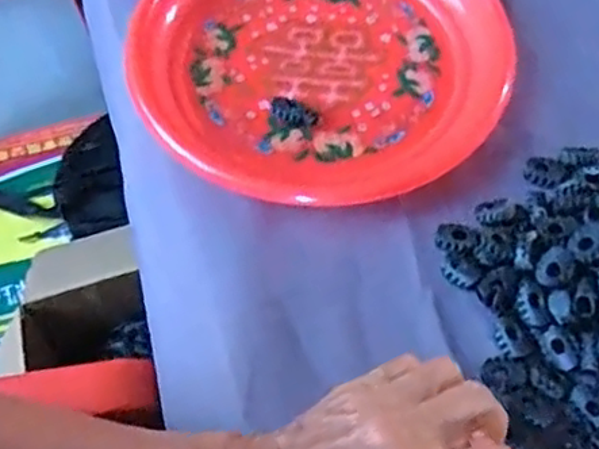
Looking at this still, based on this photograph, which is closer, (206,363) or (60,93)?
(206,363)

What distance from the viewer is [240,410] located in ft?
1.32

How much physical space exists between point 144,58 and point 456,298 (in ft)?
0.77

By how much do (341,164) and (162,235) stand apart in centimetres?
11.1

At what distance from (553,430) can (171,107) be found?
27.9cm

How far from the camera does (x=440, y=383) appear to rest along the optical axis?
0.34m

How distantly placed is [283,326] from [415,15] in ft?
0.76

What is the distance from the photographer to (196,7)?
0.52 meters

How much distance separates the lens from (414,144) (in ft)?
1.54

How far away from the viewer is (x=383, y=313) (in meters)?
0.42

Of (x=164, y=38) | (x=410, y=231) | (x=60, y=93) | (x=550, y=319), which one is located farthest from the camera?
(x=60, y=93)

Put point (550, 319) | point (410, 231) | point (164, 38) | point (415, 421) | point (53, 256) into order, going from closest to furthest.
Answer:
point (415, 421) → point (550, 319) → point (410, 231) → point (164, 38) → point (53, 256)

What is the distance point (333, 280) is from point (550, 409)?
5.03 inches

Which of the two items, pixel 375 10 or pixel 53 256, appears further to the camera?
pixel 53 256

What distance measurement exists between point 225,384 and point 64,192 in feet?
2.18

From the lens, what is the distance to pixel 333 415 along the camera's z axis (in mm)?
330

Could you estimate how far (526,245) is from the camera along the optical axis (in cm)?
41.6

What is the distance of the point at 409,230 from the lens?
0.44 m

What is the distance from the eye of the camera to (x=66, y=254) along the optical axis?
0.93 meters

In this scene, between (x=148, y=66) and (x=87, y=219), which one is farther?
(x=87, y=219)

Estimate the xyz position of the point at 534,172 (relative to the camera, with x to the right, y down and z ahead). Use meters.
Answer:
(0.133, -0.029, 0.449)

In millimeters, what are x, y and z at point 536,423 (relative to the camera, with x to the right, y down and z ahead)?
(113, 95, 381)

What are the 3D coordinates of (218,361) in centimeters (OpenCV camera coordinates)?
(-4.3, 7.2, 42.0)
